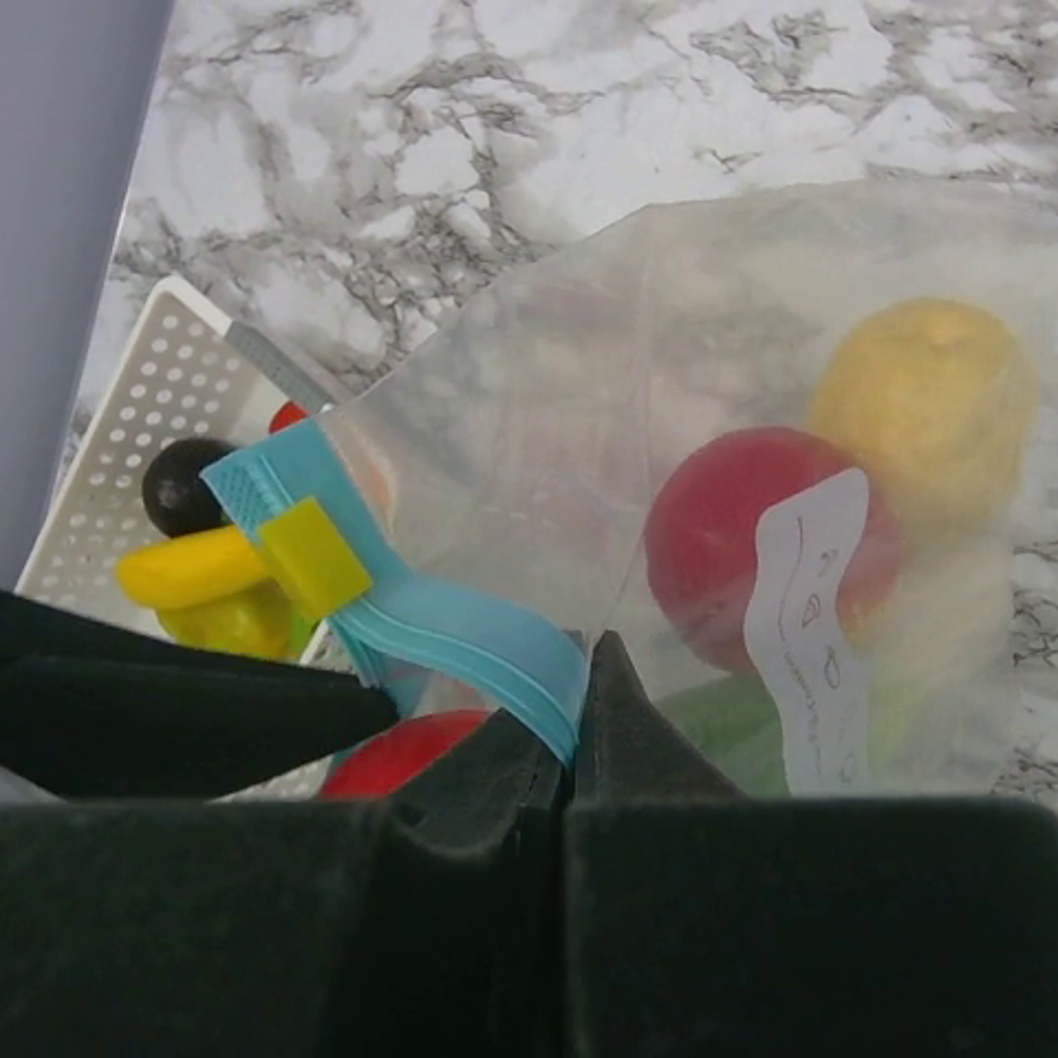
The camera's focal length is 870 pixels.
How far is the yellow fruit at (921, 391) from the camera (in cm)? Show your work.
Physical size ≈ 9.3 cm
Edge pixels: (857, 327), (1015, 485)
Size in the image = √((1015 - 857)² + (485 - 327)²) = 223 px
Distance from the camera = focal length × physical size / size in the image = 870 × 9.3 / 223 = 36.3 cm
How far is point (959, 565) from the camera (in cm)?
35.7
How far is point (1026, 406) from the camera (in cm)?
35.1
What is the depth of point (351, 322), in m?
0.508
